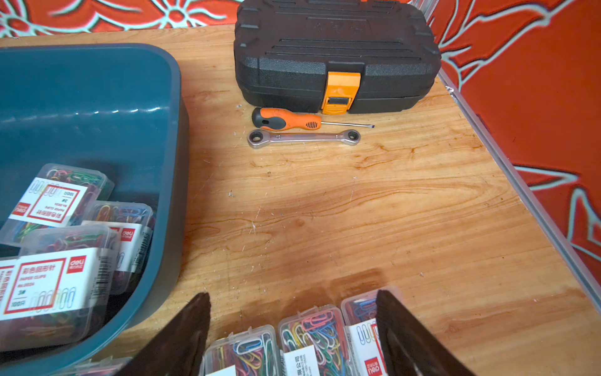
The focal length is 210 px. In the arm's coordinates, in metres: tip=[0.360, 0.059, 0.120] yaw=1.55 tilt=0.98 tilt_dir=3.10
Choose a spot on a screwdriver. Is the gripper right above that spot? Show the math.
Screwdriver: at (285, 118)
Where the gripper would land: (292, 306)
Gap right in the image ≈ -0.011 m
Gap up in the image ≈ 0.182 m
Image right, in the arm's axes = (cos(yaw), sin(yaw)) = (cos(1.55), sin(1.55)) = (0.021, 1.000)
Image up, in the arm's axes = (-sin(yaw), cos(yaw)) = (-1.000, 0.021)
Move = gap right · image right + gap up · image up = -0.011 · (0.021, 1.000) + 0.182 · (-1.000, 0.021) = (-0.182, -0.007) m
Target = tip + move = (0.360, 0.059) + (-0.182, -0.007) = (0.178, 0.052) m
Length of the move = √((-0.182)² + (-0.007)²) = 0.182 m
Lined up (within 0.02 m)? 0.182 ≥ 0.02, so no
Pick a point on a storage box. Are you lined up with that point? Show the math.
Storage box: at (97, 97)
Where the gripper would land: (292, 306)
Gap right in the image ≈ -0.222 m
Gap up in the image ≈ 0.189 m
Image right, in the arm's axes = (cos(yaw), sin(yaw)) = (cos(1.55), sin(1.55)) = (0.021, 1.000)
Image up, in the arm's axes = (-sin(yaw), cos(yaw)) = (-1.000, 0.021)
Move = gap right · image right + gap up · image up = -0.222 · (0.021, 1.000) + 0.189 · (-1.000, 0.021) = (-0.194, -0.218) m
Target = tip + move = (0.360, 0.059) + (-0.194, -0.218) = (0.166, -0.159) m
Length of the move = √((-0.194)² + (-0.218)²) = 0.292 m
Lined up (within 0.02 m)? 0.292 ≥ 0.02, so no
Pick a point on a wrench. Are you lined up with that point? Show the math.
Wrench: at (304, 137)
Where the gripper would land: (292, 306)
Gap right in the image ≈ 0.013 m
Gap up in the image ≈ 0.171 m
Image right, in the arm's axes = (cos(yaw), sin(yaw)) = (cos(1.55), sin(1.55)) = (0.021, 1.000)
Image up, in the arm's axes = (-sin(yaw), cos(yaw)) = (-1.000, 0.021)
Move = gap right · image right + gap up · image up = 0.013 · (0.021, 1.000) + 0.171 · (-1.000, 0.021) = (-0.171, 0.017) m
Target = tip + move = (0.360, 0.059) + (-0.171, 0.017) = (0.189, 0.076) m
Length of the move = √((-0.171)² + 0.017²) = 0.172 m
Lined up (within 0.02 m)? 0.172 ≥ 0.02, so no
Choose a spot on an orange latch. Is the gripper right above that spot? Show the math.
Orange latch: at (342, 84)
Where the gripper would land: (292, 306)
Gap right in the image ≈ 0.054 m
Gap up in the image ≈ 0.202 m
Image right, in the arm's axes = (cos(yaw), sin(yaw)) = (cos(1.55), sin(1.55)) = (0.021, 1.000)
Image up, in the arm's axes = (-sin(yaw), cos(yaw)) = (-1.000, 0.021)
Move = gap right · image right + gap up · image up = 0.054 · (0.021, 1.000) + 0.202 · (-1.000, 0.021) = (-0.201, 0.058) m
Target = tip + move = (0.360, 0.059) + (-0.201, 0.058) = (0.159, 0.117) m
Length of the move = √((-0.201)² + 0.058²) = 0.209 m
Lined up (within 0.02 m)? 0.209 ≥ 0.02, so no
